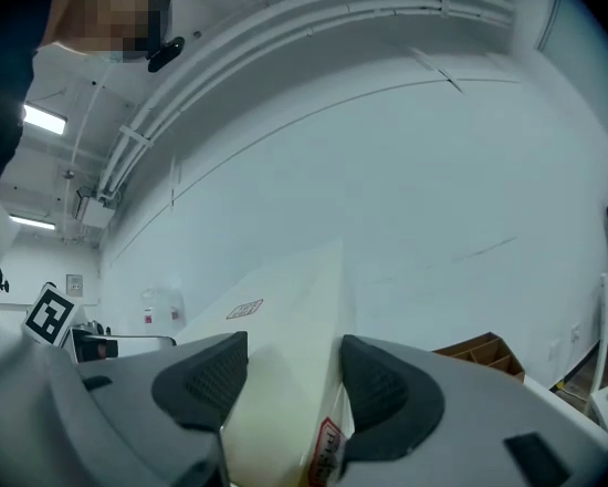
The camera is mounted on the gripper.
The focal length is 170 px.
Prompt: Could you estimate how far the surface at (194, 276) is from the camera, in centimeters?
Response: ~105.9 cm

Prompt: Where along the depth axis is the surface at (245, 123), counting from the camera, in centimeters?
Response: ~113.8 cm

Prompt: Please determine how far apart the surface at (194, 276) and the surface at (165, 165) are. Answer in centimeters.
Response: ~154.8 cm

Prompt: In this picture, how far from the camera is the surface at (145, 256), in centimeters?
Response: ~141.0 cm

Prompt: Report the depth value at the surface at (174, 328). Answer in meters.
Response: ~0.958 m

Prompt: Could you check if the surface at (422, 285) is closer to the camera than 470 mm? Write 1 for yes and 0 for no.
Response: 0

